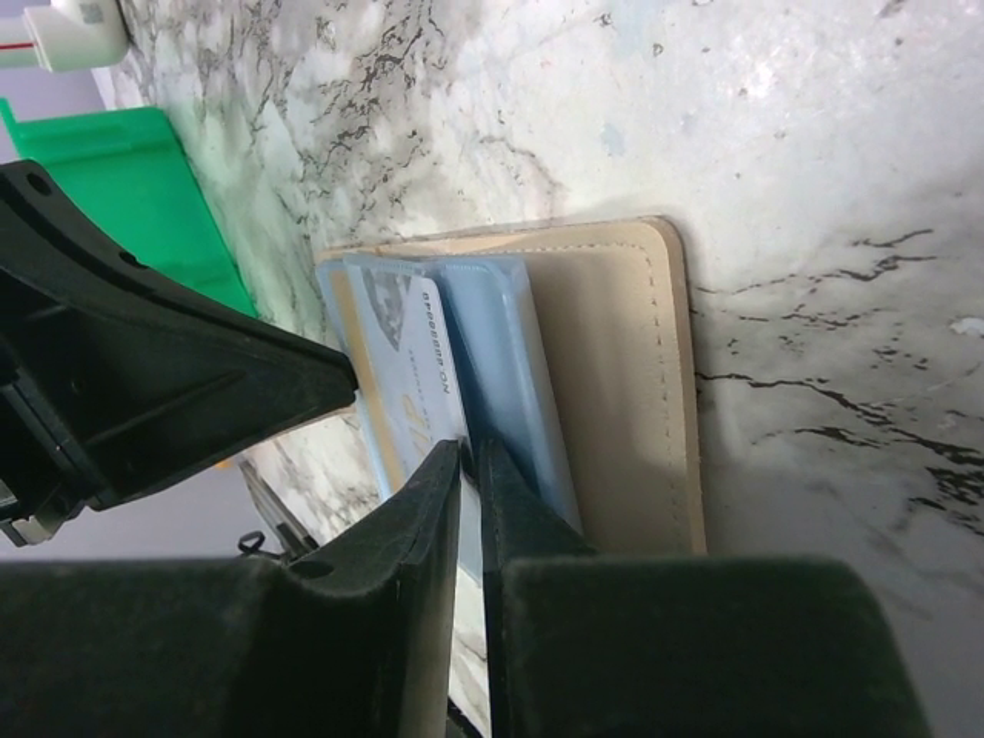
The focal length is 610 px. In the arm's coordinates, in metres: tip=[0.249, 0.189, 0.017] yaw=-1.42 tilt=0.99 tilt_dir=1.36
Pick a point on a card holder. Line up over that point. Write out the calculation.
Card holder: at (609, 280)
Spot straight below the gripper: (498, 440)
Gap right in the image ≈ 0.036 m
Gap up in the image ≈ 0.057 m
Image right, in the arm's axes = (cos(yaw), sin(yaw)) = (cos(-1.42), sin(-1.42)) = (0.150, -0.989)
Image up, in the arm's axes = (-sin(yaw), cos(yaw)) = (0.989, 0.150)
Move = gap right × image right + gap up × image up = 0.036 × (0.150, -0.989) + 0.057 × (0.989, 0.150) = (0.062, -0.027) m
Target = tip + move = (0.249, 0.189) + (0.062, -0.027) = (0.311, 0.162) m
Distance to move = √(0.062² + (-0.027)²) = 0.068 m
Lined up to begin with (within 0.02 m)? 0.068 ≥ 0.02, so no
